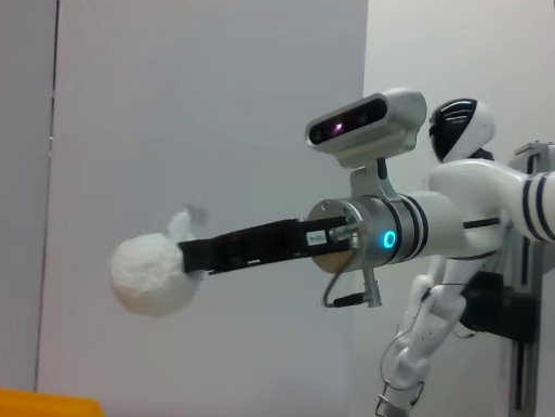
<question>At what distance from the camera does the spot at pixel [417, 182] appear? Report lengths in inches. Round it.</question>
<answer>Its depth is about 98 inches.</answer>
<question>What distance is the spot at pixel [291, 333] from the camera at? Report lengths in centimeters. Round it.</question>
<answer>Its depth is about 82 centimeters.</answer>
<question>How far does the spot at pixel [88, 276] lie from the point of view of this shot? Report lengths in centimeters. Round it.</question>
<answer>It's about 85 centimeters away.</answer>
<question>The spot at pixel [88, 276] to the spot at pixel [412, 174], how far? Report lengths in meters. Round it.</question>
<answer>They're about 1.82 meters apart.</answer>
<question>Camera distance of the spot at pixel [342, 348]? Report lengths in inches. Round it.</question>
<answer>The depth is 32 inches.</answer>
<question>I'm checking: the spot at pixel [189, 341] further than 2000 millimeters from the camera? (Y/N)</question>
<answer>N.</answer>
